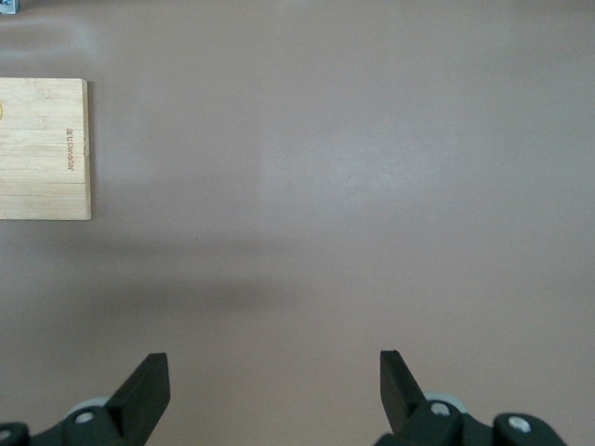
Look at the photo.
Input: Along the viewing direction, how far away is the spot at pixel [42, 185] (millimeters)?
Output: Maybe 609 mm.
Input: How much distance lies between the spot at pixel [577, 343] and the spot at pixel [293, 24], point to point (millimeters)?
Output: Around 748 mm, point to point.
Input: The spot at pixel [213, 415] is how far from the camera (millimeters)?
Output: Approximately 655 mm.
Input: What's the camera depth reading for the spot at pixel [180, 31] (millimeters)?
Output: The spot at pixel [180, 31] sits about 601 mm away.
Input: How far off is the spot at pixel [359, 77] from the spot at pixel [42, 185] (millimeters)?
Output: ~570 mm
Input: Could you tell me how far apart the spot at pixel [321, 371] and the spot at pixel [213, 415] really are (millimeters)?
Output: About 215 mm, straight-line.
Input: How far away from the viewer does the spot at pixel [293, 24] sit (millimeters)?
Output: I'd estimate 599 mm.
